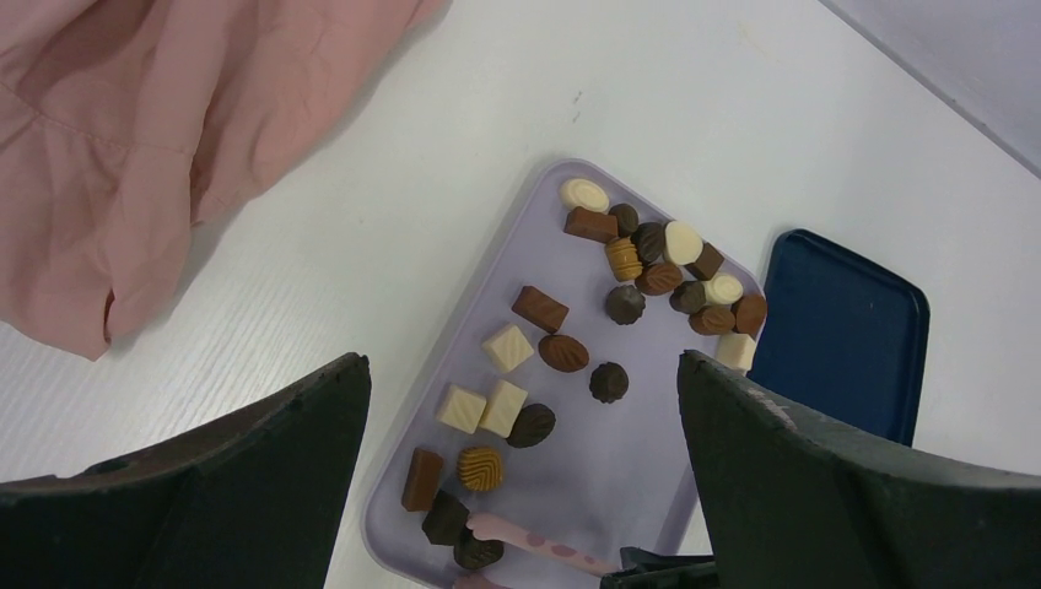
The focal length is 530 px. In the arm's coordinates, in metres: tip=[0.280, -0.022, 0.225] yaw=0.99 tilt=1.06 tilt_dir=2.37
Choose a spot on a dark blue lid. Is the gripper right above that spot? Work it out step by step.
Dark blue lid: at (840, 355)
Where the gripper would land: (421, 370)
Offset right in the image ≈ 0.367 m
Offset up in the image ≈ 0.010 m
Image right, in the arm's axes = (cos(yaw), sin(yaw)) = (cos(0.99), sin(0.99)) = (0.549, 0.836)
Image up, in the arm's axes = (-sin(yaw), cos(yaw)) = (-0.836, 0.549)
Move = offset right * image right + offset up * image up = 0.367 * (0.549, 0.836) + 0.010 * (-0.836, 0.549) = (0.193, 0.312) m
New position = tip + move = (0.280, -0.022) + (0.193, 0.312) = (0.473, 0.290) m
Length of the move = sqrt(0.193^2 + 0.312^2) = 0.367 m
Lined up (within 0.02 m)? 0.367 >= 0.02, so no
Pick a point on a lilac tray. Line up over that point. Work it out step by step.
Lilac tray: at (598, 490)
Where the gripper would land: (421, 370)
Offset right in the image ≈ 0.127 m
Offset up in the image ≈ -0.086 m
Image right, in the arm's axes = (cos(yaw), sin(yaw)) = (cos(0.99), sin(0.99)) = (0.549, 0.836)
Image up, in the arm's axes = (-sin(yaw), cos(yaw)) = (-0.836, 0.549)
Move = offset right * image right + offset up * image up = 0.127 * (0.549, 0.836) + (-0.086) * (-0.836, 0.549) = (0.142, 0.059) m
New position = tip + move = (0.280, -0.022) + (0.142, 0.059) = (0.422, 0.037) m
Length of the move = sqrt(0.142^2 + 0.059^2) = 0.154 m
Lined up to begin with (within 0.02 m)? 0.154 >= 0.02, so no
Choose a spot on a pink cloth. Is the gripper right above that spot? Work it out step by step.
Pink cloth: at (171, 97)
Where the gripper would land: (421, 370)
Offset right in the image ≈ -0.137 m
Offset up in the image ≈ 0.135 m
Image right, in the arm's axes = (cos(yaw), sin(yaw)) = (cos(0.99), sin(0.99)) = (0.549, 0.836)
Image up, in the arm's axes = (-sin(yaw), cos(yaw)) = (-0.836, 0.549)
Move = offset right * image right + offset up * image up = -0.137 * (0.549, 0.836) + 0.135 * (-0.836, 0.549) = (-0.188, -0.040) m
New position = tip + move = (0.280, -0.022) + (-0.188, -0.040) = (0.092, -0.062) m
Length of the move = sqrt((-0.188)^2 + (-0.040)^2) = 0.192 m
Lined up (within 0.02 m)? 0.192 >= 0.02, so no
